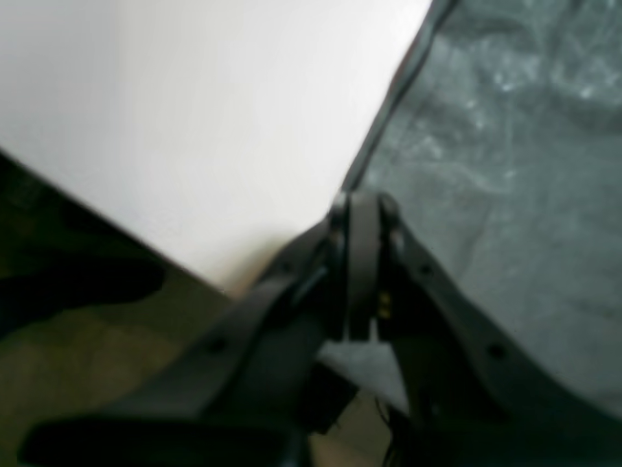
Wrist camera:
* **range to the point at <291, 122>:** 0.14 meters.
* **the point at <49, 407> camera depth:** 0.89 meters.
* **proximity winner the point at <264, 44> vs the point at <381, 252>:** The point at <381, 252>.
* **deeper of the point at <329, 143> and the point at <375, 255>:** The point at <329, 143>.
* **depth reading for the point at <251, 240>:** 0.15 meters.
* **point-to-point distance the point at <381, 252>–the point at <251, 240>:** 0.07 meters.
